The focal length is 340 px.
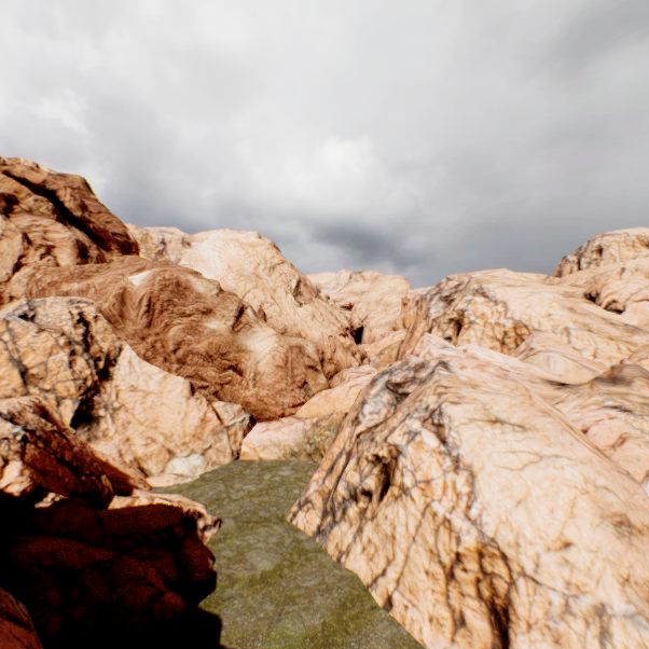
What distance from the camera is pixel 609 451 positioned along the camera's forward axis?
11397 millimetres

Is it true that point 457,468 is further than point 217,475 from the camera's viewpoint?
No

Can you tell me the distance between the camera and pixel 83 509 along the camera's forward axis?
39.7 ft

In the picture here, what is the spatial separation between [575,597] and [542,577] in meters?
0.64

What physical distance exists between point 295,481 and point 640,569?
15.0 m

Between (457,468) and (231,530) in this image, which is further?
(231,530)

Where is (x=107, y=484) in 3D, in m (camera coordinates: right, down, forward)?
(-9.83, 7.26, 15.37)

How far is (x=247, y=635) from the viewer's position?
8.90 m

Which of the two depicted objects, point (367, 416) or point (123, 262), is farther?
point (123, 262)

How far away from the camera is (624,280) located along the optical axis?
1544 inches

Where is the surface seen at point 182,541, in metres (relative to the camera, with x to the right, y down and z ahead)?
(-5.23, 8.02, 12.53)

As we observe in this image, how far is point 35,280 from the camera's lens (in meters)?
29.4

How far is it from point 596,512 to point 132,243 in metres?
52.9

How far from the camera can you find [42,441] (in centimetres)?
1330

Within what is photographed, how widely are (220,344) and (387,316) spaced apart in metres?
46.1

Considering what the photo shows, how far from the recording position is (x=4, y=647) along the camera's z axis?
5.44 meters

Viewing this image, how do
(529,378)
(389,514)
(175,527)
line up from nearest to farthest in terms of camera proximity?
(389,514) < (175,527) < (529,378)

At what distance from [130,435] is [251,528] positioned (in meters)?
11.5

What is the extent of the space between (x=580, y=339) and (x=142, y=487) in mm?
31839

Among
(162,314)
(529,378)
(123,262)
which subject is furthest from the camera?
(123,262)

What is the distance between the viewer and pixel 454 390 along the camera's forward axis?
39.9 ft

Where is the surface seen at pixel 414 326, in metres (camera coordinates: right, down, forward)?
(11.54, 0.27, 44.50)

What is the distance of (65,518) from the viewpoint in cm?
1162
